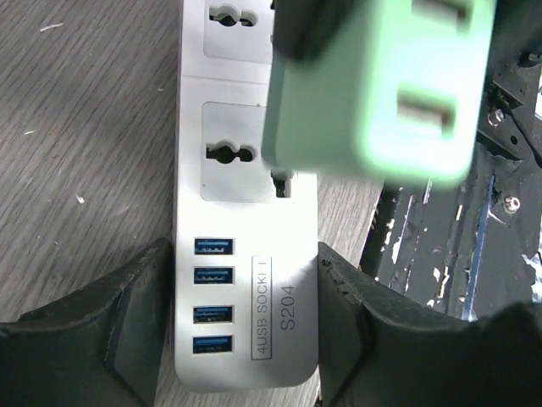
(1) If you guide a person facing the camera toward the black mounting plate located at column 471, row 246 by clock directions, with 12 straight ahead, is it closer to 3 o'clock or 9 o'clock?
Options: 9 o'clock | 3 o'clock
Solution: 9 o'clock
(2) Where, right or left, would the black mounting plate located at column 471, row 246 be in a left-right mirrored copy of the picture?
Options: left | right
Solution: left
